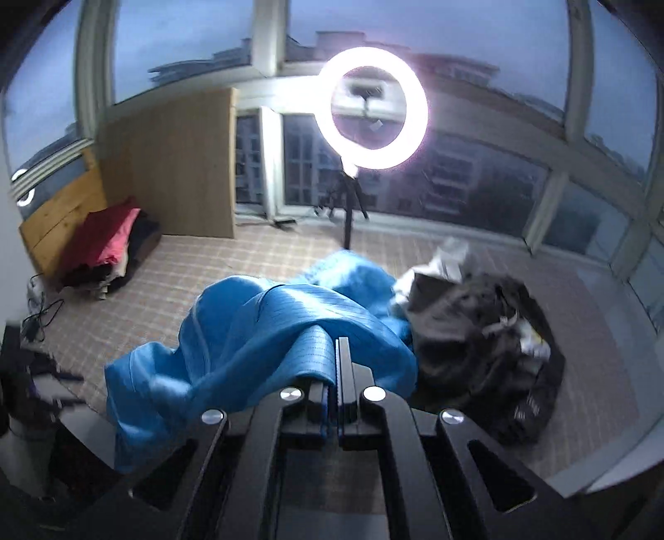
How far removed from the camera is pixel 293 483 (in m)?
0.261

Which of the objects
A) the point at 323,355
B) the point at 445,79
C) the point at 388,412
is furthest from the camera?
the point at 445,79

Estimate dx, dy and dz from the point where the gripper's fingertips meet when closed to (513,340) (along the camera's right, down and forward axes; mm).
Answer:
(307, 73, 216)

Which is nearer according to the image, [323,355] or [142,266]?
[323,355]

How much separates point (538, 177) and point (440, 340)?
26.75 inches

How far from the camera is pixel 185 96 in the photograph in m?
0.469

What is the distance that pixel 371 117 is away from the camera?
0.513 meters

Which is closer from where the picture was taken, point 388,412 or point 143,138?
point 388,412

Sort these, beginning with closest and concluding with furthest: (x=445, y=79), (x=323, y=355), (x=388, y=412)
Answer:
(x=388, y=412) → (x=323, y=355) → (x=445, y=79)

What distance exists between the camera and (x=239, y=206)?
80.0 cm

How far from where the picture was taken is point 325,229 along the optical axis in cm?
76.2

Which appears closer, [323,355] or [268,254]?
[323,355]

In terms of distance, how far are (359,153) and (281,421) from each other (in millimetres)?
511

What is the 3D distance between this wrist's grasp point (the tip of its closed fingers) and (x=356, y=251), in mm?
561

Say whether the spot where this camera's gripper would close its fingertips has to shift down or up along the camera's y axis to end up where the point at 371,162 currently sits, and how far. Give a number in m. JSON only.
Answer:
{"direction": "up", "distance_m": 0.265}

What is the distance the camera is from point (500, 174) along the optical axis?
0.603 meters

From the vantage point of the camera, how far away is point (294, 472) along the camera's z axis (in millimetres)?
274

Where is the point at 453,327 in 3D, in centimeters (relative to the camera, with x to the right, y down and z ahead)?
(17.6, 7.4, 33.9)

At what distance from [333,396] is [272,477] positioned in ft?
0.143

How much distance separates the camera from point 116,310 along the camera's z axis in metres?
0.474

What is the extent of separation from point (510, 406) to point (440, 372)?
0.146 metres

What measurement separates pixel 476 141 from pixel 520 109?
18.2 cm

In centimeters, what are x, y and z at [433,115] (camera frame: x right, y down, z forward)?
(24.2, -38.5, 49.1)

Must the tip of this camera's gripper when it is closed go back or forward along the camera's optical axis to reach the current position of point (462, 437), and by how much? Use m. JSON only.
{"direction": "back", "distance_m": 0.075}

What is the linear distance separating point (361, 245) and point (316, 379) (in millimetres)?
631

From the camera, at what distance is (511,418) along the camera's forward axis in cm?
27.8

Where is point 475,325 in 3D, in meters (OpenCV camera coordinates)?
(0.221, 0.075, 0.347)
